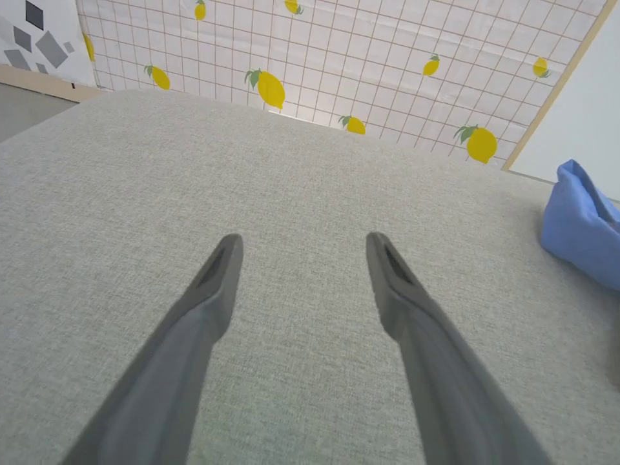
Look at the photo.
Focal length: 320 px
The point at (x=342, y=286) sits 19cm from the camera.
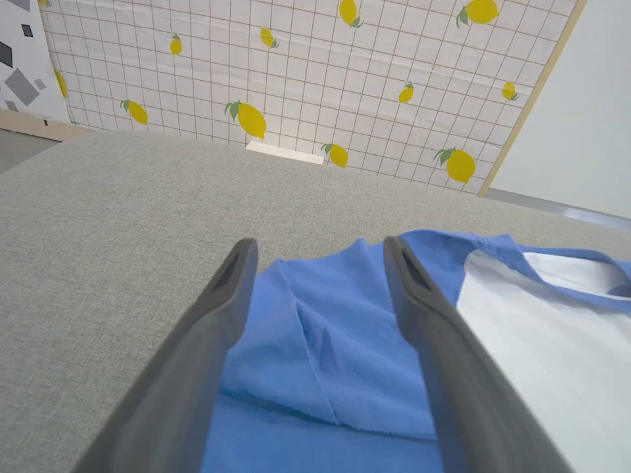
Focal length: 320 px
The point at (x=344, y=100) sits 80cm from the camera.
